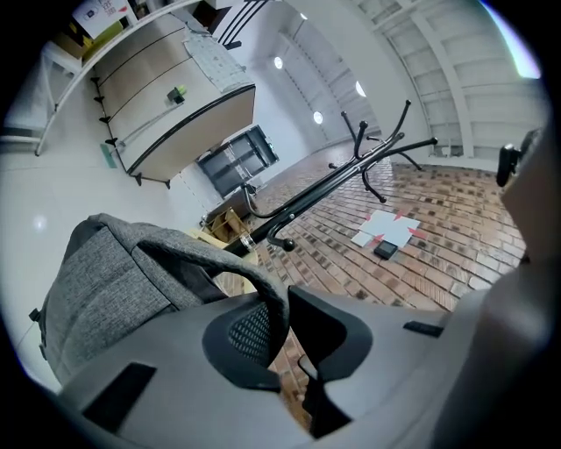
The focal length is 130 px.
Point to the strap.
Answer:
(219, 254)

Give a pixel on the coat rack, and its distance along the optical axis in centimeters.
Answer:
[351,171], 33.7 centimeters

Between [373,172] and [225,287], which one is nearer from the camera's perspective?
[225,287]

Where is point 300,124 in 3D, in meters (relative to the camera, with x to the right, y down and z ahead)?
(0.814, -4.413, 5.067)

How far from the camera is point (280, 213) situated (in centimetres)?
32.3

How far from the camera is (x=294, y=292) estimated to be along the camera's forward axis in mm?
92

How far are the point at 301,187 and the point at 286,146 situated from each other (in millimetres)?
4112

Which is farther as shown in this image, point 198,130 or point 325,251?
point 198,130

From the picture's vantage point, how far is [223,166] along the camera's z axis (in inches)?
183.55

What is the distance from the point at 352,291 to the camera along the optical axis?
49.0cm

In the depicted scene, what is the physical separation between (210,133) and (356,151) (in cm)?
198.0

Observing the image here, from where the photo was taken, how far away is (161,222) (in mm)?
1270

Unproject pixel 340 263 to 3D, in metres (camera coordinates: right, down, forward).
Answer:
(0.307, 0.209, 0.645)

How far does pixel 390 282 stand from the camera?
42.0cm

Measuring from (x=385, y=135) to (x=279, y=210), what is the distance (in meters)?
1.52

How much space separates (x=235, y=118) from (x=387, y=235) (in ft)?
7.13

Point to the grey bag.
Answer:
(97,297)

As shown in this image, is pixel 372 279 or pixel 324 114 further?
pixel 324 114

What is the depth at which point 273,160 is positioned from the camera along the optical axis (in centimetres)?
532.6

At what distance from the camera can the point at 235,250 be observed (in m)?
0.30
